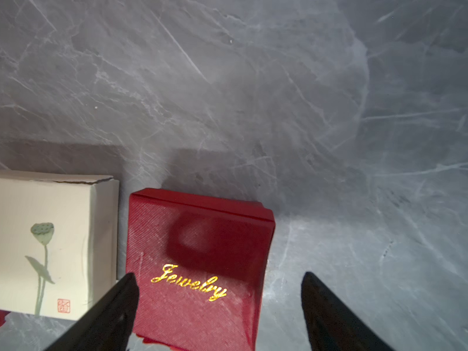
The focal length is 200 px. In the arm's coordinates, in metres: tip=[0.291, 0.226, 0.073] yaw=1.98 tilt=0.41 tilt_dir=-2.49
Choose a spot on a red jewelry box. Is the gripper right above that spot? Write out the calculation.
Red jewelry box: at (200, 267)
Spot straight below the gripper: (223, 265)
Offset right in the image ≈ -0.013 m
Offset up in the image ≈ -0.002 m
Image right, in the arm's axes = (cos(yaw), sin(yaw)) = (cos(1.98), sin(1.98)) = (-0.398, 0.917)
Image up, in the arm's axes = (-sin(yaw), cos(yaw)) = (-0.917, -0.398)
Move = offset right × image right + offset up × image up = -0.013 × (-0.398, 0.917) + (-0.002) × (-0.917, -0.398) = (0.007, -0.011) m
Goal = tip + move = (0.291, 0.226) + (0.007, -0.011) = (0.298, 0.215) m
Distance to move = √(0.007² + (-0.011)²) = 0.013 m
Lined up (within 0.02 m)? 0.013 < 0.02, so yes
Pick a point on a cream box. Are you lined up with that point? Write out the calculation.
Cream box: at (29, 237)
Spot straight below the gripper: (223, 265)
Offset right in the image ≈ -0.128 m
Offset up in the image ≈ 0.007 m
Image right, in the arm's axes = (cos(yaw), sin(yaw)) = (cos(1.98), sin(1.98)) = (-0.398, 0.917)
Image up, in the arm's axes = (-sin(yaw), cos(yaw)) = (-0.917, -0.398)
Move = offset right × image right + offset up × image up = -0.128 × (-0.398, 0.917) + 0.007 × (-0.917, -0.398) = (0.045, -0.120) m
Goal = tip + move = (0.291, 0.226) + (0.045, -0.120) = (0.336, 0.106) m
Distance to move = √(0.045² + (-0.120)²) = 0.128 m
Lined up (within 0.02 m)? 0.128 ≥ 0.02, so no
